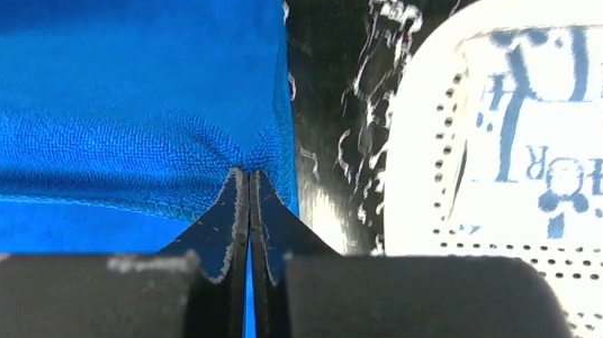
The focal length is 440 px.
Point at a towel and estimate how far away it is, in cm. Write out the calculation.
Pixel: (536, 175)
Endpoints: (531, 27), (531, 241)
Apparent size = 241 - 27 = 214 px
Physical size ~ 13.8 cm
Depth = focal length * physical size / apparent size = 440 * 13.8 / 214 = 28.4 cm
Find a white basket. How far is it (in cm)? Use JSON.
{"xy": [431, 111], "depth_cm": 32.3}
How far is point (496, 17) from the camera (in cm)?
24.2
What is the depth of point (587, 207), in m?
0.282
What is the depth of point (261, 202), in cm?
10.9
